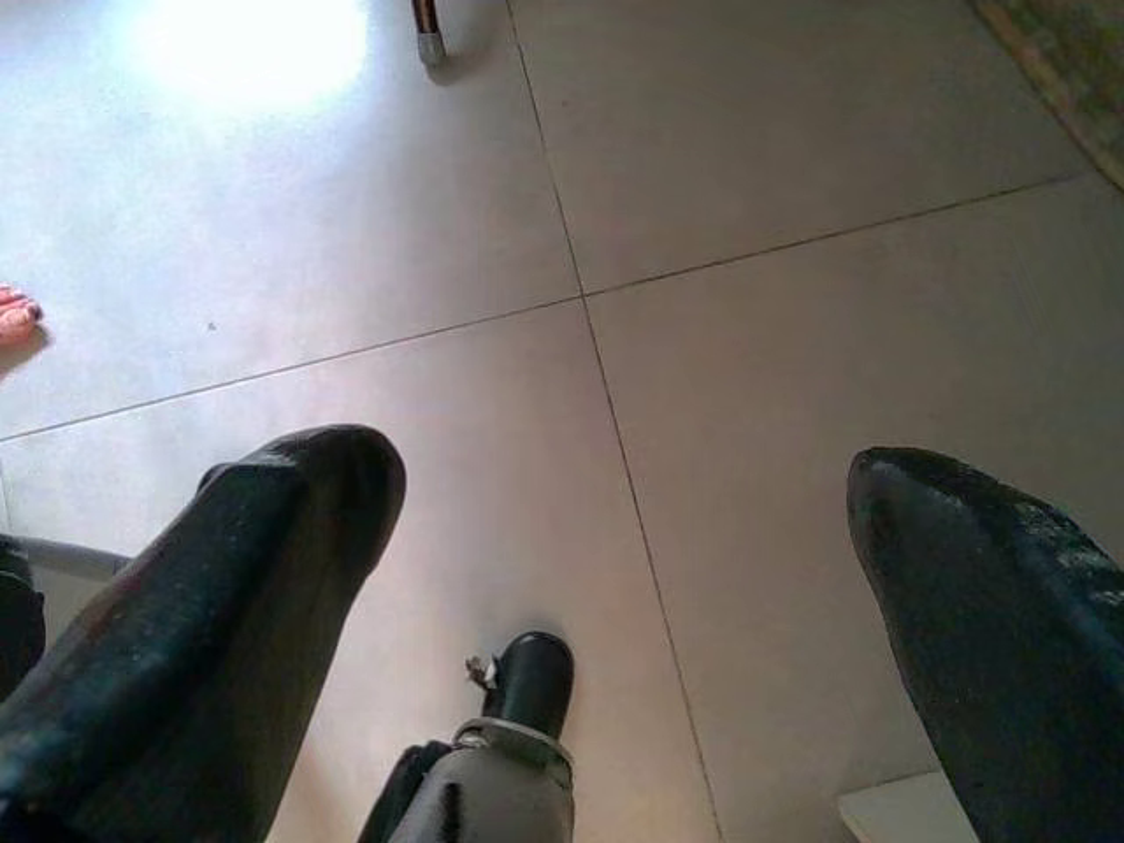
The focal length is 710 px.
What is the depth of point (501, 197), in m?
0.672
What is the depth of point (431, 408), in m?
0.649
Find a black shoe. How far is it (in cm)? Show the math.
Location: (529, 689)
Opposite edges: (495, 668), (569, 692)
Size in pixels = √((569 - 495)² + (692 - 668)²) = 78 px
True size ≈ 6.6 cm
Distance from the camera = focal length × true size / size in pixels = 710 × 6.6 / 78 = 60.1 cm
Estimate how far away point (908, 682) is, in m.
0.087
